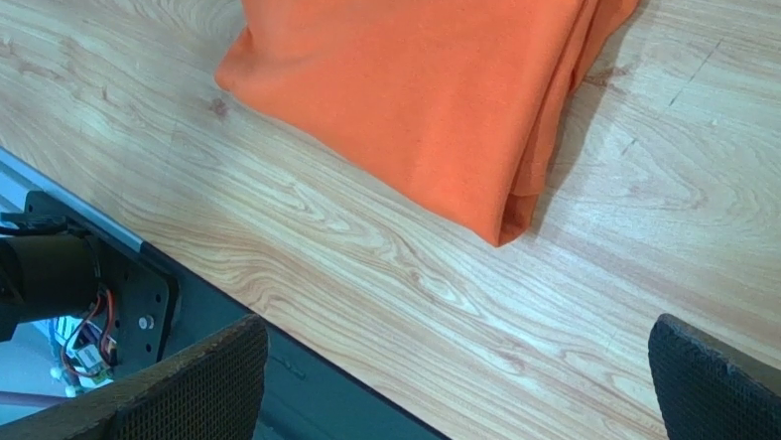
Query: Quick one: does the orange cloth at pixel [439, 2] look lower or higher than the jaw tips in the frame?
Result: higher
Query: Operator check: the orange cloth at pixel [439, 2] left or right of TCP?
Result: left
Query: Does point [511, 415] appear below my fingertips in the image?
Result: yes
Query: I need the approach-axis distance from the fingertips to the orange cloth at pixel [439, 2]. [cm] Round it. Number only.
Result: 20
